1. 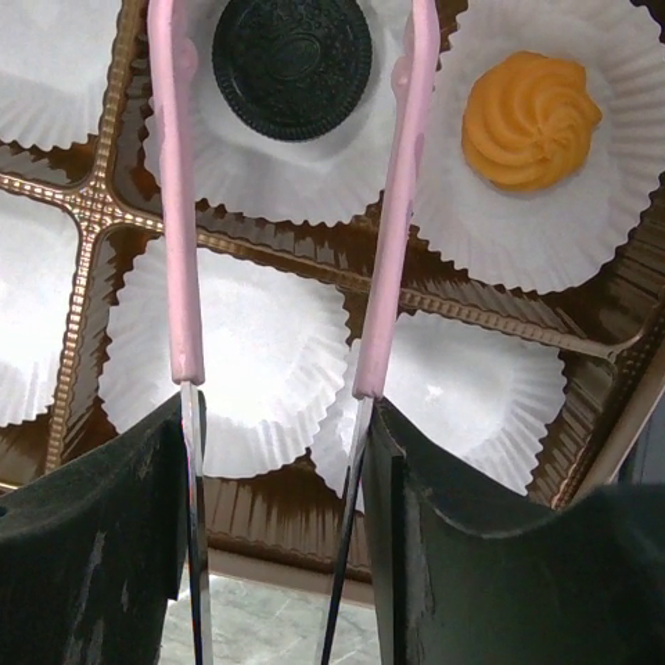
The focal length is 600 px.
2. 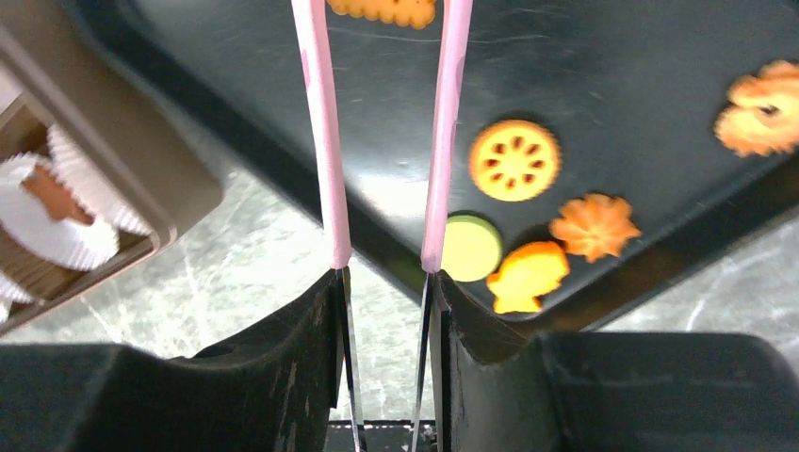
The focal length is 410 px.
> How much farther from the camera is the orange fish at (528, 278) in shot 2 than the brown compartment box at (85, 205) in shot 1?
0.084 m
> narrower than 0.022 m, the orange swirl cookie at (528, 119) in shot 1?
no
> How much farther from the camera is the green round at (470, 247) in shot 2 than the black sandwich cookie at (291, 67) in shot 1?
0.070 m
